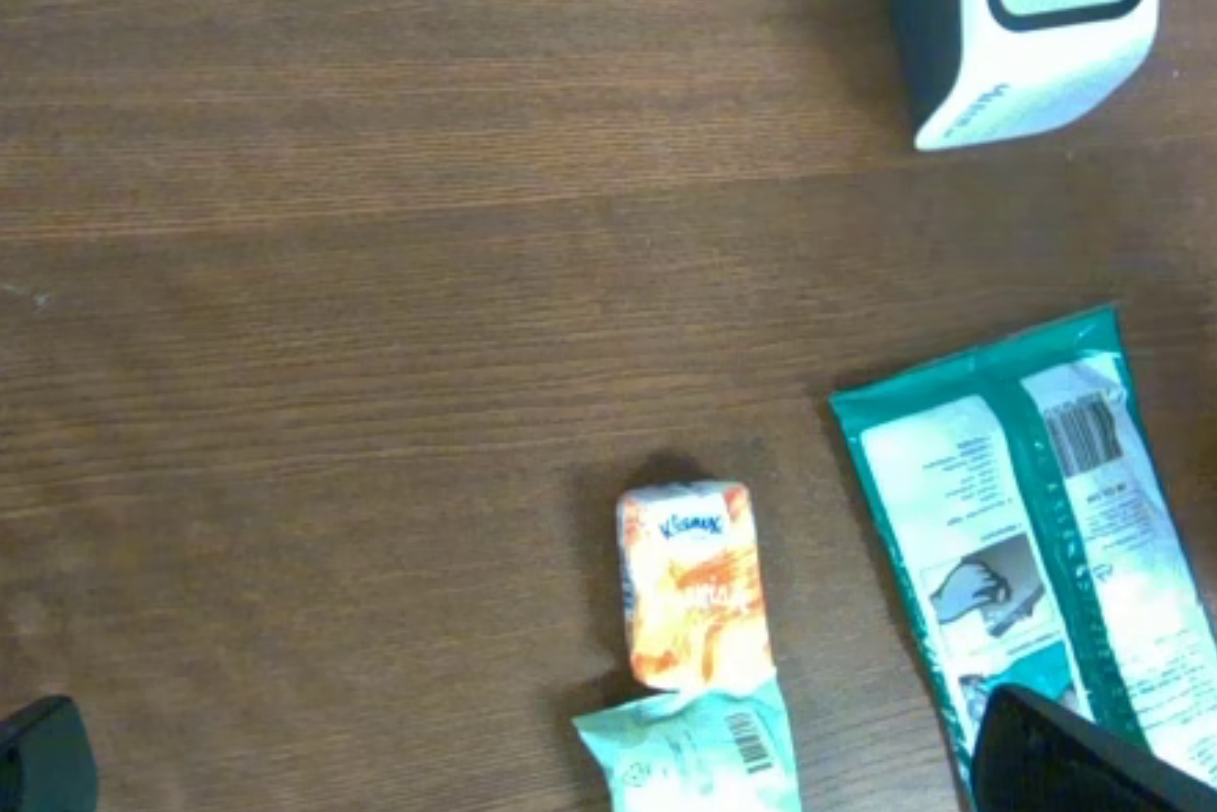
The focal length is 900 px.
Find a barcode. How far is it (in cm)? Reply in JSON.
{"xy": [1083, 436], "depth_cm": 38.7}
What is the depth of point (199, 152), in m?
0.365
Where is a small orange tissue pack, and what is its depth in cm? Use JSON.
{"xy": [692, 584], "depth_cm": 34.5}
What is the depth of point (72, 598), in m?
0.340
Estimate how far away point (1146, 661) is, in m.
0.381
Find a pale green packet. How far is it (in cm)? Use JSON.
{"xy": [692, 752], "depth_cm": 33.5}
